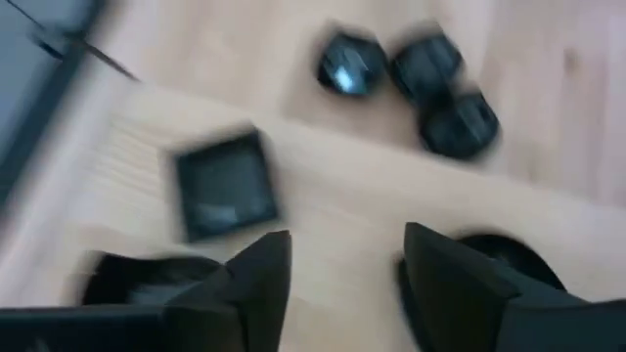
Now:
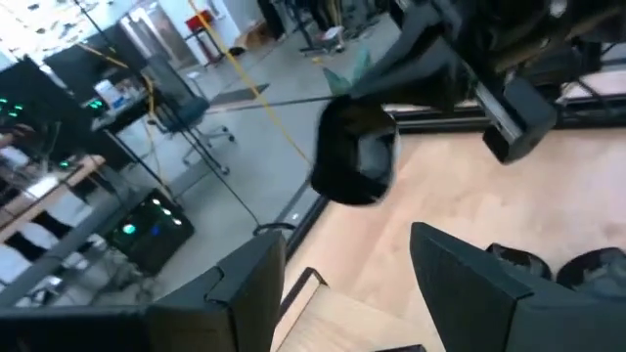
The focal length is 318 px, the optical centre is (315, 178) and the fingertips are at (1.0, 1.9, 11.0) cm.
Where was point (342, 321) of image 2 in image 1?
[157, 117]
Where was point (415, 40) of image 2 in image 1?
out of view
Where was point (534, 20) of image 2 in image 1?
out of view
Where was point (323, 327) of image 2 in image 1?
[131, 127]
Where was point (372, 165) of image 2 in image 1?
out of view
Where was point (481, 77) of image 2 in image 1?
out of view
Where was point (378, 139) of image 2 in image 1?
out of view
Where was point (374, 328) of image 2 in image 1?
[199, 118]
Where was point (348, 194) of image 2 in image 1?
out of view
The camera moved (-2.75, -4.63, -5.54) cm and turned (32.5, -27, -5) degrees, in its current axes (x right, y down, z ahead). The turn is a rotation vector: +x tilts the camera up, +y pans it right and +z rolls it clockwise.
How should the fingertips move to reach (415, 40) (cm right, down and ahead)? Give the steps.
In image 1: out of view, so can't triangulate
Depth ≈ 22.6 cm
Right of the camera = (x − centre x) × depth ÷ focal length = (415 − 315) × 22.6 ÷ 318 = 7.1 cm
Down from the camera = (y − centre y) × depth ÷ focal length = (40 − 178) × 22.6 ÷ 318 = -9.8 cm
Offset = (right, down, depth) − fingertips = (7.1, -9.8, 22.6) − (1.0, 1.9, 11.0) = (6.1, -11.7, 11.6) cm
Between the fingers? no
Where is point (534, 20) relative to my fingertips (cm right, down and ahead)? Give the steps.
In image 1: out of view, so can't triangulate
Depth ≈ 18.9 cm
Right of the camera ≈ 13.2 cm
Down from the camera ≈ -9.6 cm
Offset = (right, down, depth) − fingertips = (13.2, -9.6, 18.9) − (1.0, 1.9, 11.0) = (12.2, -11.5, 7.9) cm
Between the fingers? no
